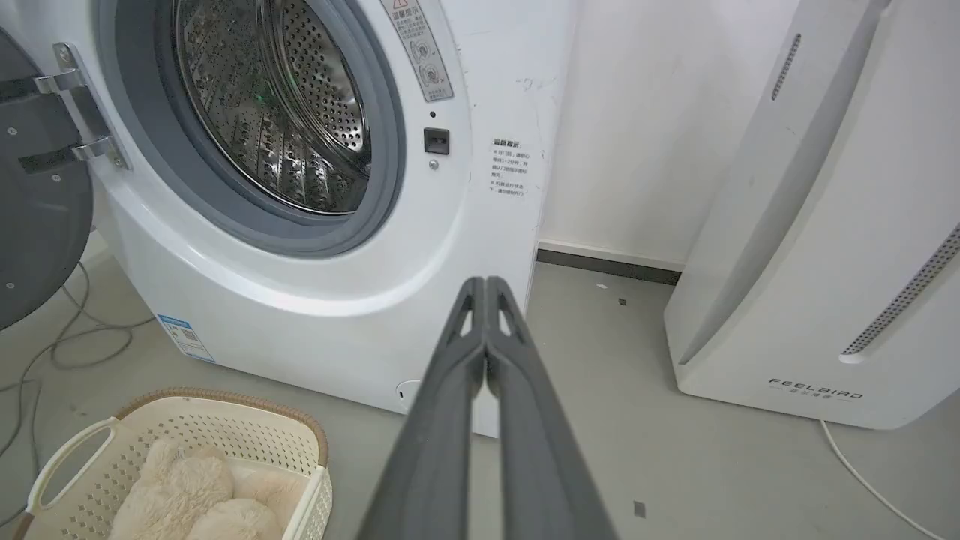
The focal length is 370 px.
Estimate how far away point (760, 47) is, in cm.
61.0
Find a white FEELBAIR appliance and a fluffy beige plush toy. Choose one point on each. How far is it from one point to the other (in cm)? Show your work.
White FEELBAIR appliance: pixel (811, 316), depth ≈ 49.4 cm
Fluffy beige plush toy: pixel (238, 520), depth ≈ 41.2 cm
Difference across the image ≈ 77.1 cm
Depth difference = 49.4 - 41.2 = 8.2 cm
Distance = √(difference across the image² + depth difference²) = √(77.1² + 8.2²) = 77.5 cm
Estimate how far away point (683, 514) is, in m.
0.526
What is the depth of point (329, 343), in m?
0.526
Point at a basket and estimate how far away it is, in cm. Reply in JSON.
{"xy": [268, 436], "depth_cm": 50.9}
